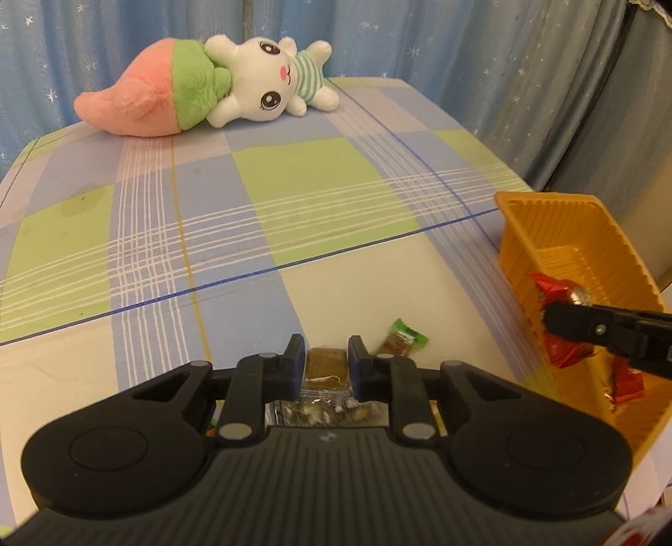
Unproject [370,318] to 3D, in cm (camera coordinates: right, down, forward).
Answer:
(3.3, 4.0, 23.8)

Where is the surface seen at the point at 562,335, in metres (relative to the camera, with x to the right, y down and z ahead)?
(0.129, 0.038, 0.135)

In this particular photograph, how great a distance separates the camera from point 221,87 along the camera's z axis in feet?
1.074

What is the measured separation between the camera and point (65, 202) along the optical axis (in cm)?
27.4

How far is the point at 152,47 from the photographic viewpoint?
28.1cm

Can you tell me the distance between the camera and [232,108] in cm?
35.1

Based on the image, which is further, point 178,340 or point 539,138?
point 539,138

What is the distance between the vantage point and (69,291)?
21.3 cm

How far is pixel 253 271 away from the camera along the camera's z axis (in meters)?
0.250

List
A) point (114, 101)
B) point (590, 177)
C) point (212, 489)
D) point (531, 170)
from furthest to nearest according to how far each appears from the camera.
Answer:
point (531, 170), point (590, 177), point (114, 101), point (212, 489)

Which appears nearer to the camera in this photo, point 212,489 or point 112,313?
point 212,489

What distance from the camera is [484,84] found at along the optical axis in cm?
66.8

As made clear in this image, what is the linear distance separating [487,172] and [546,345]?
12.12 inches

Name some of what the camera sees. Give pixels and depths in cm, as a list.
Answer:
- pink-and-green plush carrot (143, 101): 26.2 cm

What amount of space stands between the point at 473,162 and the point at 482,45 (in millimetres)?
515

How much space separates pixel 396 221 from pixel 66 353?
326mm

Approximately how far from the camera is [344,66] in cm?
57.2

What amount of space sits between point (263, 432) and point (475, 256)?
28.2 cm
